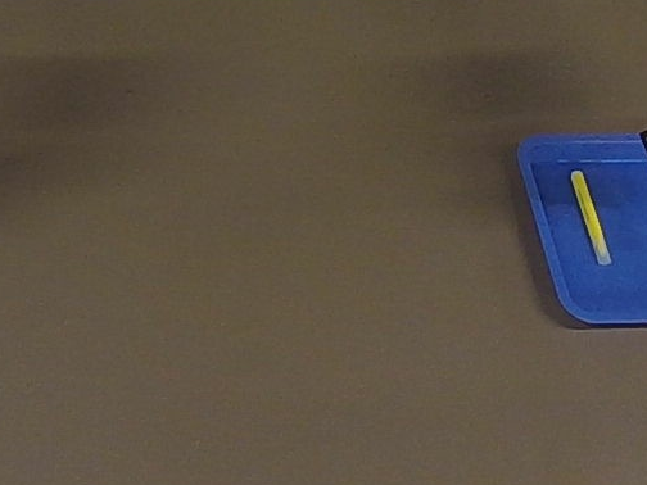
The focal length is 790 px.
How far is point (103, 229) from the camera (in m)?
0.996
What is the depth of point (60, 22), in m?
1.203
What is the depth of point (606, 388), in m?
0.883
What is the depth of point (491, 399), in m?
0.879
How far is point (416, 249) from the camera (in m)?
0.989
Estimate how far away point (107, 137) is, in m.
1.076
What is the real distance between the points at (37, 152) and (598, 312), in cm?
72.9
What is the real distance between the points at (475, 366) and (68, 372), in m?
0.463
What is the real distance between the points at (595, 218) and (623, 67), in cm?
29.0
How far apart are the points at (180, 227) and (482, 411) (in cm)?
41.1
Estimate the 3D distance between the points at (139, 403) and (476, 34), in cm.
73.3
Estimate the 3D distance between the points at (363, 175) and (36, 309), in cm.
45.1
